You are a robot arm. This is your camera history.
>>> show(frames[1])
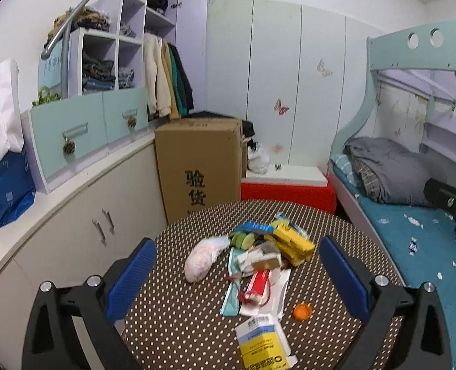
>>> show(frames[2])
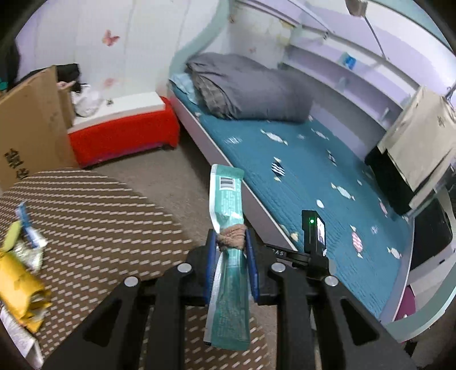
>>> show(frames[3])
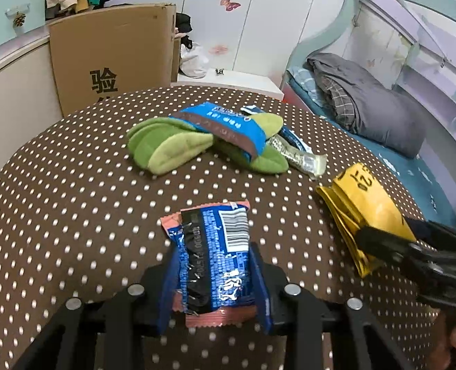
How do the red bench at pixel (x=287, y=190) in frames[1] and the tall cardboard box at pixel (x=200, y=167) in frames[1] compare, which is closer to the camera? Comparing the red bench at pixel (x=287, y=190) in frames[1] with the tall cardboard box at pixel (x=200, y=167) in frames[1], the nearer to the camera is the tall cardboard box.
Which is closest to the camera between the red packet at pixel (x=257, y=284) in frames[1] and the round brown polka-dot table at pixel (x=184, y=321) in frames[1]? Comparing the red packet at pixel (x=257, y=284) in frames[1] and the round brown polka-dot table at pixel (x=184, y=321) in frames[1], the smaller distance from the camera belongs to the round brown polka-dot table.
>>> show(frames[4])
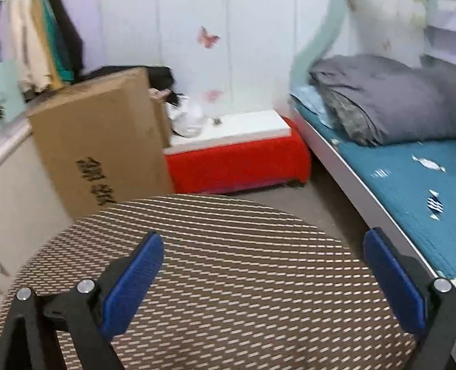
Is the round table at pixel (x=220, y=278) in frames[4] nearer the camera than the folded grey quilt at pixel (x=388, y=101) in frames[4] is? yes
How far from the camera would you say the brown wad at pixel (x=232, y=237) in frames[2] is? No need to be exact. The brown wad at pixel (x=232, y=237) in frames[2] sits 11cm from the camera.
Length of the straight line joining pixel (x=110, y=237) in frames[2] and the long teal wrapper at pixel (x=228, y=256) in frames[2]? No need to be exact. Straight-line distance, pixel (x=110, y=237) in frames[2] to the long teal wrapper at pixel (x=228, y=256) in frames[2]: 15cm.
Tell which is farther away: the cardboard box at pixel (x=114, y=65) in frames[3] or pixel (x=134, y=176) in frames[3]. Of the cardboard box at pixel (x=114, y=65) in frames[3] and pixel (x=134, y=176) in frames[3], the camera is farther from the cardboard box at pixel (x=114, y=65) in frames[3].
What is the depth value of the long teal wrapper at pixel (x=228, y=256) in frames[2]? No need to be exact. From where the picture was taken, the long teal wrapper at pixel (x=228, y=256) in frames[2] is about 10cm away.
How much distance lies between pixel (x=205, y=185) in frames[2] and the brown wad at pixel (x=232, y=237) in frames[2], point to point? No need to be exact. Taking depth into account, pixel (x=205, y=185) in frames[2] and the brown wad at pixel (x=232, y=237) in frames[2] are 107cm apart.
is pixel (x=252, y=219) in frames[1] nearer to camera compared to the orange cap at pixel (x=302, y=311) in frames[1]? no
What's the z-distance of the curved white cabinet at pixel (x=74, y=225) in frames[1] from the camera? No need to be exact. Relative to the camera, the curved white cabinet at pixel (x=74, y=225) in frames[1] sits at a depth of 50cm.
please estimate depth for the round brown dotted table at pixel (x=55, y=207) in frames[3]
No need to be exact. The distance between the camera and the round brown dotted table at pixel (x=55, y=207) in frames[3] comes out to 12cm.
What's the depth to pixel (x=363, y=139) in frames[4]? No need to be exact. Pixel (x=363, y=139) in frames[4] appears at a camera distance of 98cm.
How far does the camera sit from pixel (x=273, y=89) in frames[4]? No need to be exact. The distance between the camera and pixel (x=273, y=89) in frames[4] comes out to 149cm.
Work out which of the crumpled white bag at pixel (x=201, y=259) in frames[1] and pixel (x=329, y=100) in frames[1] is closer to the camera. Of the crumpled white bag at pixel (x=201, y=259) in frames[1] and pixel (x=329, y=100) in frames[1], the lower depth value goes to the crumpled white bag at pixel (x=201, y=259) in frames[1].
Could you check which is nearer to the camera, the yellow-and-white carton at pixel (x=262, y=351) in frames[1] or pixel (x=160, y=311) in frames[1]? Checking the yellow-and-white carton at pixel (x=262, y=351) in frames[1] against pixel (x=160, y=311) in frames[1], the one with less depth is the yellow-and-white carton at pixel (x=262, y=351) in frames[1].
